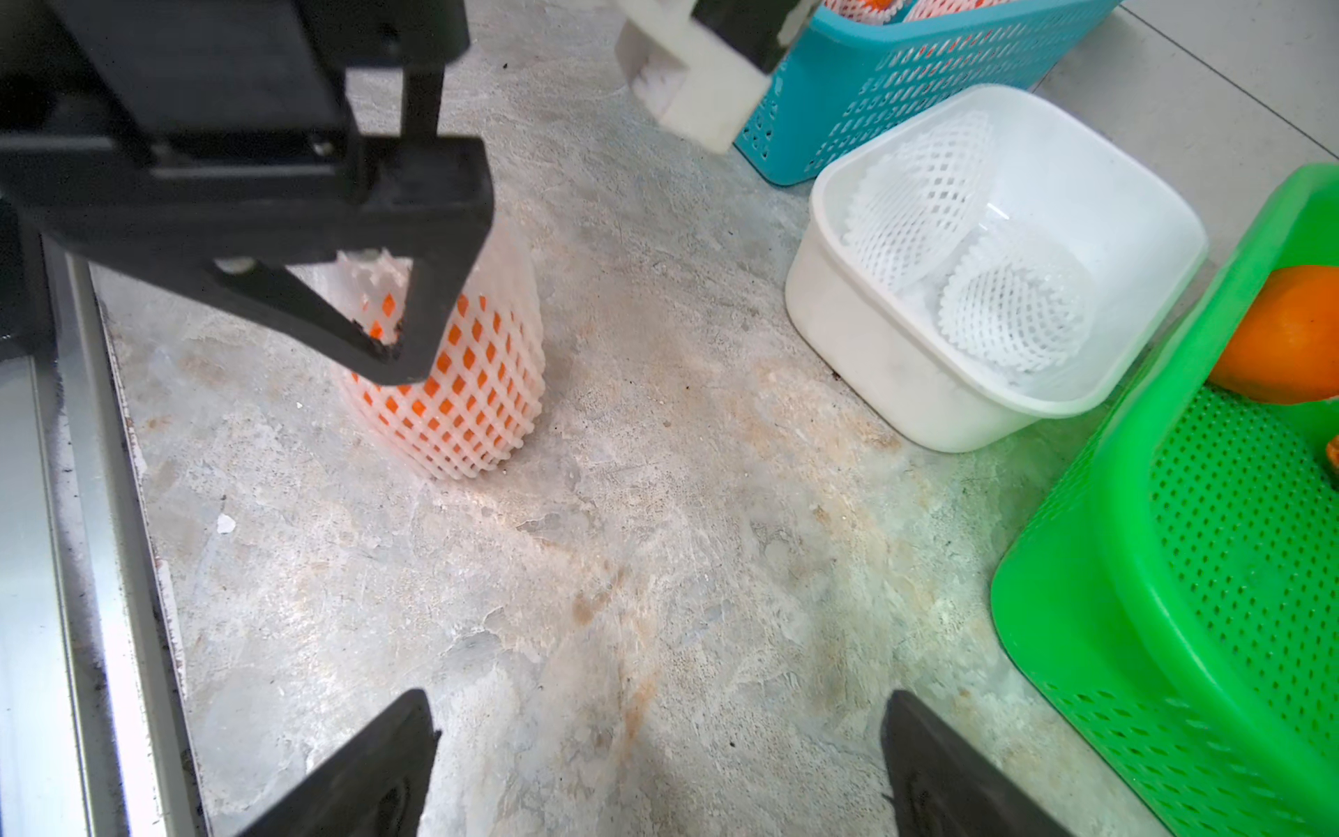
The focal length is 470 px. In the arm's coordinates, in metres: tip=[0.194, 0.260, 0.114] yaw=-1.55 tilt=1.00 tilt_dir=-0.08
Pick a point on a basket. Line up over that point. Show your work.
Basket: pixel (1164, 591)
Spot straight below the gripper: (607, 723)
Error right in the image ≈ 0.149 m
Error up in the image ≈ 0.031 m
Image right, in the arm's axes = (cos(yaw), sin(yaw)) = (cos(-1.55), sin(-1.55)) = (0.021, -1.000)
Image up, in the arm's axes = (-sin(yaw), cos(yaw)) = (1.000, 0.021)
Move = error right × image right + error up × image up = 0.149 × (0.021, -1.000) + 0.031 × (1.000, 0.021) = (0.034, -0.148) m
Target = tip + move = (0.194, 0.260) + (0.034, -0.148) = (0.228, 0.112) m
Distance to move = √(0.034² + (-0.148)²) = 0.152 m
Already lined up (within 0.02 m)? 0.152 ≥ 0.02, so no
